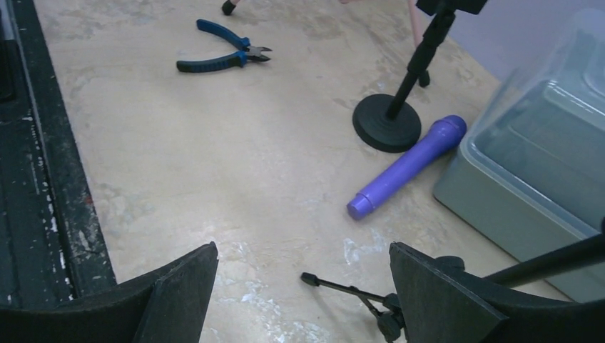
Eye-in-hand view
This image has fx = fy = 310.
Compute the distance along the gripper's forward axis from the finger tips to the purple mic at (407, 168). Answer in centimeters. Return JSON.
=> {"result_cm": 22.8}
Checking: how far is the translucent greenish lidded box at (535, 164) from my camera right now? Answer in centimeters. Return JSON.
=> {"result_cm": 30.1}
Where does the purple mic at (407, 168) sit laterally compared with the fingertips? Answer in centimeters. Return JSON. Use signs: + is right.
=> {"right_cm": 13.9}
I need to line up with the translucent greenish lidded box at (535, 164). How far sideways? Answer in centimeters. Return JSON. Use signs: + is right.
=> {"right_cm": 22.8}
